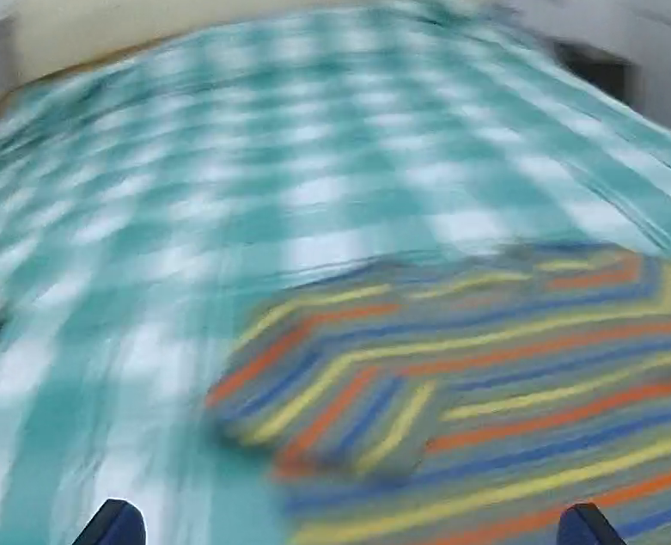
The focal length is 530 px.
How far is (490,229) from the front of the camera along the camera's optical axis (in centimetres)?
57.8

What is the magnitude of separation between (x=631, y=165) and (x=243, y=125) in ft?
2.438

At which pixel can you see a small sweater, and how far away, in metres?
(527,477), 0.311 metres

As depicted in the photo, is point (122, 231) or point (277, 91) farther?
point (277, 91)

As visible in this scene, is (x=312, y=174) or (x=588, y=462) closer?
(x=588, y=462)

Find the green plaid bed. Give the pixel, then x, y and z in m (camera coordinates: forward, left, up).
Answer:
[183,202], at (0.763, 0.224, 0.108)

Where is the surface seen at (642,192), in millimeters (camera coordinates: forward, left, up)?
(624, -407, 121)

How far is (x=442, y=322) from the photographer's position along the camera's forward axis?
45.5cm

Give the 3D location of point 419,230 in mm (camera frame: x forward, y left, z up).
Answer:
(596, -95, 48)

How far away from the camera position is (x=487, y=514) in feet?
0.961

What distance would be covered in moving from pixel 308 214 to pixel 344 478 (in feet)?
1.308

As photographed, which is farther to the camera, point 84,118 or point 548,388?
point 84,118

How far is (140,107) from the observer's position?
1256 millimetres

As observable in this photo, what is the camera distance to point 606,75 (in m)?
1.503

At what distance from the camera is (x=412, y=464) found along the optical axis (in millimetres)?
329

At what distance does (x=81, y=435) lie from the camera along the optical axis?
387 mm

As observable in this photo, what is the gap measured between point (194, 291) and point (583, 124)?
2.436 feet

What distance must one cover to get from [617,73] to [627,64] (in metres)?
0.053

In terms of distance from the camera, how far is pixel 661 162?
0.706m
